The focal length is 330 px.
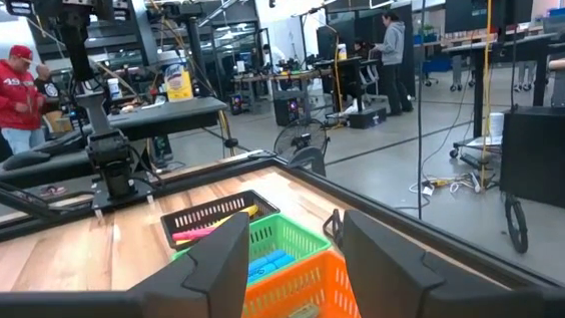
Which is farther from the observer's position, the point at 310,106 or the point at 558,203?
the point at 310,106

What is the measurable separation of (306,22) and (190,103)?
474.8 centimetres

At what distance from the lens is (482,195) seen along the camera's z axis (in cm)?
233.1

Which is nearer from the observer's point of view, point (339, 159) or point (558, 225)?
point (558, 225)

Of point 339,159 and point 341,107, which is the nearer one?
point 339,159

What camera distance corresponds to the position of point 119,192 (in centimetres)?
69.2

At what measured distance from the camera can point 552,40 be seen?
2479mm

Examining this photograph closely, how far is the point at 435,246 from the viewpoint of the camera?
41.4cm

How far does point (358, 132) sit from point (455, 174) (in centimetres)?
189.3

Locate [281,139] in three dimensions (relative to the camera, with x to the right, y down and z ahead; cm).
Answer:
(-0.9, -17.8, 308.3)

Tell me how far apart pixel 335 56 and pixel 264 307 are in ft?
16.261

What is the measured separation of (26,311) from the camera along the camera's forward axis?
33 millimetres

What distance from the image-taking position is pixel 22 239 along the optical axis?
23.73 inches

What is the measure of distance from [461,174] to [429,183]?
340mm

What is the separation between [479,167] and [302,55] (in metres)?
3.655

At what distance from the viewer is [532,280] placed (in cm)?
32.8

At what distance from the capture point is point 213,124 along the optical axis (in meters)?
1.054

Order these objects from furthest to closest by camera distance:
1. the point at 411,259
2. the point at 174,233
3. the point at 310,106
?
the point at 310,106, the point at 174,233, the point at 411,259

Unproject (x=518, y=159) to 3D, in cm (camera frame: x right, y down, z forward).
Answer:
(152.6, 0.1, 215.5)

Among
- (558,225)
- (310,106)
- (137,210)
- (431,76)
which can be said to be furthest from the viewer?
(431,76)

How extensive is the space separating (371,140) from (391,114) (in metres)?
1.406

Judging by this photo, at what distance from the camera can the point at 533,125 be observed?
204.8cm

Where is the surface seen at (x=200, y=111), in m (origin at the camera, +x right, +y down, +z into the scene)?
(-0.259, -0.148, 1.018)
